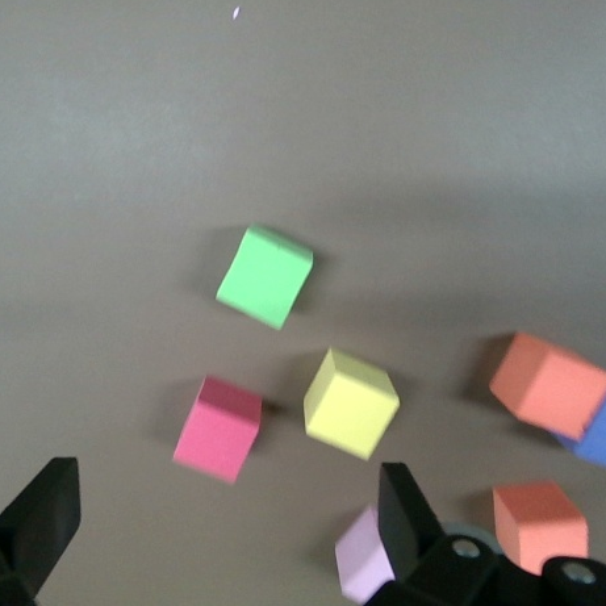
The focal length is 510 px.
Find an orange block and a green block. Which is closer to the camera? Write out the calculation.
Orange block: at (539, 526), depth: about 45.6 cm
Green block: at (267, 274), depth: about 40.7 cm
Compare the depths: 40.7 < 45.6
Closer: green block
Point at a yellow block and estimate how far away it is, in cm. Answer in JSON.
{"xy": [352, 402], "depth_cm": 42.6}
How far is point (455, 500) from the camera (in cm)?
51.8
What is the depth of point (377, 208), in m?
0.452
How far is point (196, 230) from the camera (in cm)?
46.3
